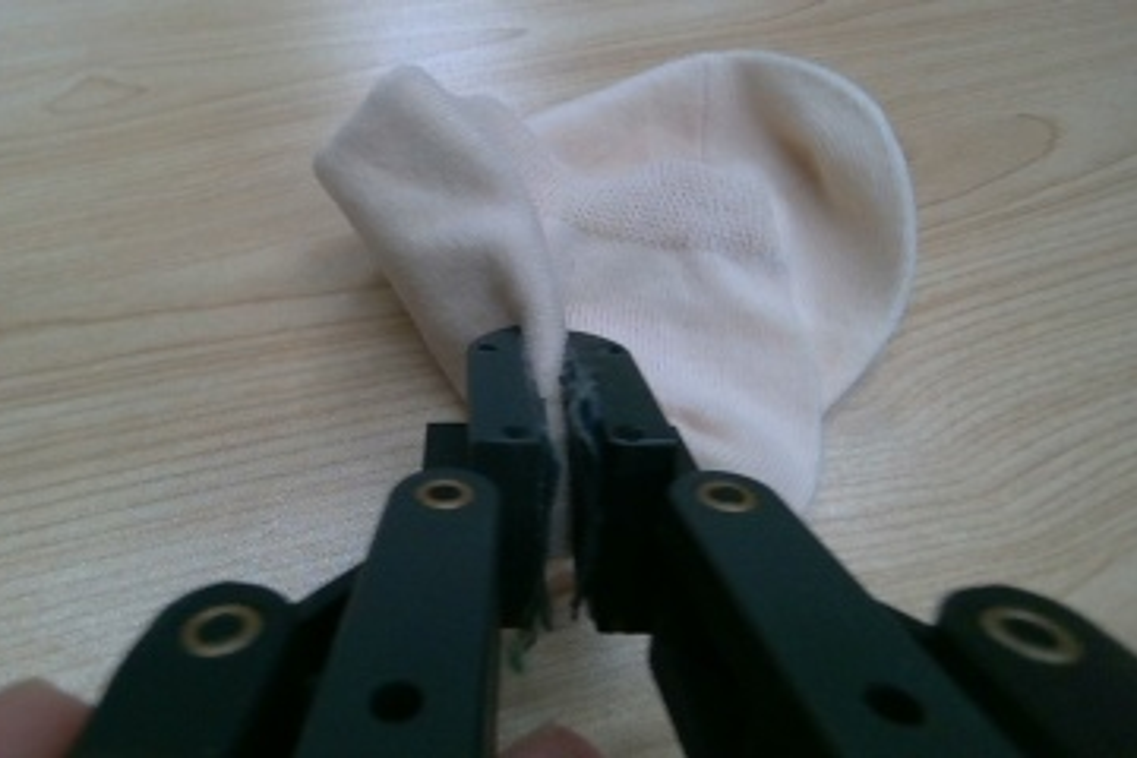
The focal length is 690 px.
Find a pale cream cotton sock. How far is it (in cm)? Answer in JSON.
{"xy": [680, 219], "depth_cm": 11.7}
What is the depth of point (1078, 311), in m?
0.136
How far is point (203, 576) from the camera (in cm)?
10.1
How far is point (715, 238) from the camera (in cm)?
11.6
